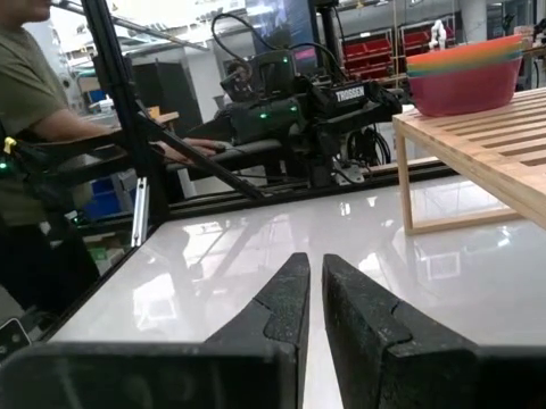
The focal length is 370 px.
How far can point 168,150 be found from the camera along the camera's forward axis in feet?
2.662

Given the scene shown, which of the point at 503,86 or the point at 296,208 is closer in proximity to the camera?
the point at 503,86

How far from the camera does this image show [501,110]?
0.362 metres

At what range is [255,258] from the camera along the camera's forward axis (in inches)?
21.86

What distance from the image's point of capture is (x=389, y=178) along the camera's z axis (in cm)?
74.4

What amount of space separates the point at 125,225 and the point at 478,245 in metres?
0.682

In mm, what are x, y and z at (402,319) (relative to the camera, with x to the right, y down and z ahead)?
(24, 21, 66)

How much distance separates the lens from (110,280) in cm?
59.2

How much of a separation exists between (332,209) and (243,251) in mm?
192

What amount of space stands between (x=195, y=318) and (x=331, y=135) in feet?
1.427

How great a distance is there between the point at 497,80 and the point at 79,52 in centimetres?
477.0

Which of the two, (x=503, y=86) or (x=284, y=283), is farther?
(x=503, y=86)

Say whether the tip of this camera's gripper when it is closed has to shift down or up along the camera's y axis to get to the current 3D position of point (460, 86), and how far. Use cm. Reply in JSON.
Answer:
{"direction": "up", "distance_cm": 14.4}

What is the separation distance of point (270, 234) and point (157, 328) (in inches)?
9.98

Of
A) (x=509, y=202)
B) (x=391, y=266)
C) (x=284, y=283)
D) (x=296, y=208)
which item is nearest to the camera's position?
(x=284, y=283)

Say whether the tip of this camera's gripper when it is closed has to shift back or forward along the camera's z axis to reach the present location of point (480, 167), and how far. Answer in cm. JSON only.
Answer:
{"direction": "forward", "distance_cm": 11.4}

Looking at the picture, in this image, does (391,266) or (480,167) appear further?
(391,266)

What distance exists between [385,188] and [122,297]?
1.675 ft

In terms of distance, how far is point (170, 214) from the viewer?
81.6cm

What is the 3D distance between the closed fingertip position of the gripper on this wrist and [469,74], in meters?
0.363

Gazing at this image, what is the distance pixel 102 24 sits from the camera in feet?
2.271

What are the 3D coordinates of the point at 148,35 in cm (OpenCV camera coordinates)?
(-132.7, -180.3, 395.7)

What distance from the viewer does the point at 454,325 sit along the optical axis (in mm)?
332

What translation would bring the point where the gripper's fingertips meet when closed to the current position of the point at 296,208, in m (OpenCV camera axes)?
(0.033, -0.012, 0.616)

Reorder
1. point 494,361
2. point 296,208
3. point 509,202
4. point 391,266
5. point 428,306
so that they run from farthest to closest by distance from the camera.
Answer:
point 296,208
point 391,266
point 428,306
point 509,202
point 494,361

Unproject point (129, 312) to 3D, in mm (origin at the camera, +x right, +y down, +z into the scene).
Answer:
(-188, 142, 483)

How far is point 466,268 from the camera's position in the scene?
1.357 feet
